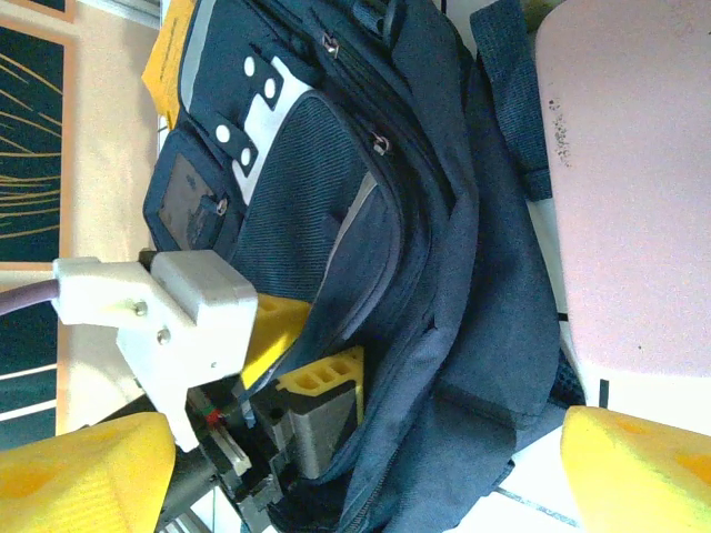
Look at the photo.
### Tell me by how much the spot at pixel (280,511) is farther from the camera than the spot at pixel (604,19). Answer in millimeters.
Around 73 mm

### How far away from the viewer does the spot at pixel (184,22) sit? Answer in millimeters.
Around 536 mm

### Is the spot at pixel (656,94) nearer than 300 mm to the camera or not? True or false?
True

### Work out how far the spot at pixel (599,257) is from the camera's viewpoint. Answer in millimeters.
Around 175 mm

### What is the depth value of the spot at pixel (254,419)? Answer in millimeters.
Around 200 mm

